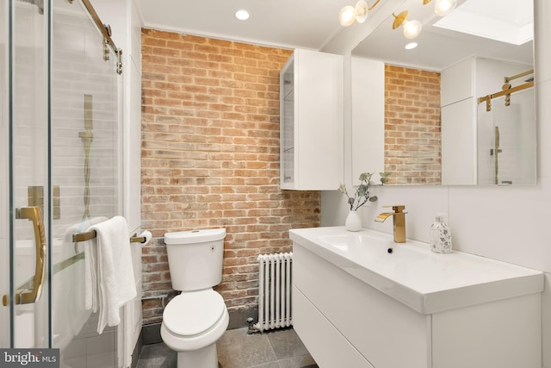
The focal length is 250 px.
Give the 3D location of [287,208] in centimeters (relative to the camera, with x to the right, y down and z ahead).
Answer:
(11, 22, 233)

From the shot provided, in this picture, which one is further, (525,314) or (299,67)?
(299,67)

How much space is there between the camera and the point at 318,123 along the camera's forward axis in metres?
2.00

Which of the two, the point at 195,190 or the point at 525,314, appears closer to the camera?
the point at 525,314

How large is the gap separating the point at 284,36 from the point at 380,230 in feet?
5.69

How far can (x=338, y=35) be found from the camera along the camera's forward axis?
2.10m

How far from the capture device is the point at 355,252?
51.8 inches

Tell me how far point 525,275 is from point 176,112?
2200 millimetres

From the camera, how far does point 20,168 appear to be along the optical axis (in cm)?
72

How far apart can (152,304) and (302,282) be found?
126 cm

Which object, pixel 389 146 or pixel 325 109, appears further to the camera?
pixel 325 109

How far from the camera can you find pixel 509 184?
0.96 meters

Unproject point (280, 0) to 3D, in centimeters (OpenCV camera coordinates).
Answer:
(3, -124, 172)

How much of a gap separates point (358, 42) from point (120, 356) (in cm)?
258

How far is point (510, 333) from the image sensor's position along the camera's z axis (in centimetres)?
81

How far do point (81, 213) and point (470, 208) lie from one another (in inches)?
69.0

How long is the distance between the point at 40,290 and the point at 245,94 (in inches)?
74.3

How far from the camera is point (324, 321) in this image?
130cm

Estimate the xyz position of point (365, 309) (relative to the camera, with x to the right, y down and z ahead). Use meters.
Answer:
(0.34, 0.48, 0.97)

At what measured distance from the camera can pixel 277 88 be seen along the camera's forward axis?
2.31m

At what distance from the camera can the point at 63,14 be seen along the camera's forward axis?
100 centimetres

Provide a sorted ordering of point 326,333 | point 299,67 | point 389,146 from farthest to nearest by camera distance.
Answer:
point 299,67 → point 389,146 → point 326,333

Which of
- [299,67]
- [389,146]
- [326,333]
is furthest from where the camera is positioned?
[299,67]
